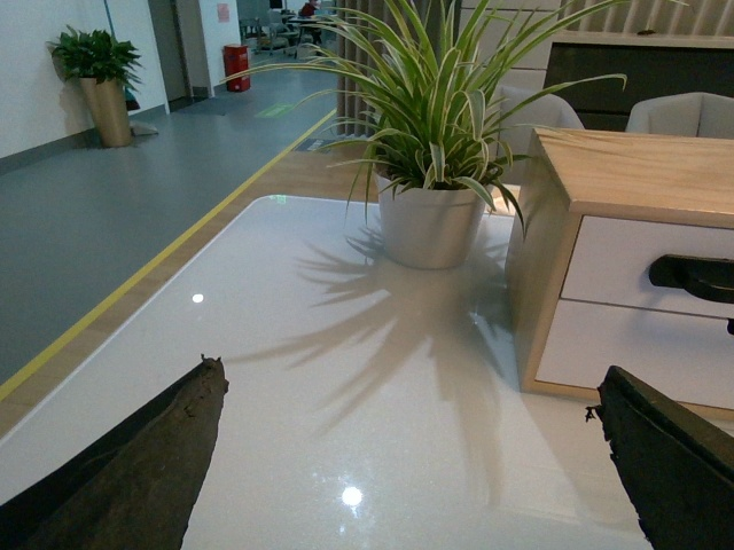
Measured along the approach axis, the fingertips are short of the handle by 22.2 cm.
The arm's lateral step to align the jaws with the handle is 24.9 cm right.
